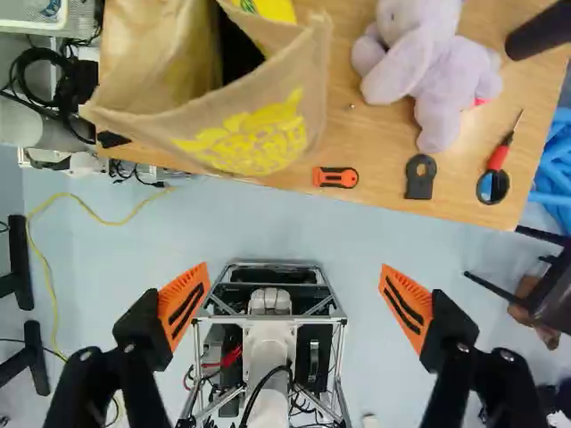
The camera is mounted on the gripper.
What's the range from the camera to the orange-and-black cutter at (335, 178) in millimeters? 497 mm
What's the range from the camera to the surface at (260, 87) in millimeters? 178 mm
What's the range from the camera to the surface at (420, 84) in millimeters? 394 mm
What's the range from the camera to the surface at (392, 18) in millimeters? 334 mm
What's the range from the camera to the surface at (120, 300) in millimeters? 1310 mm
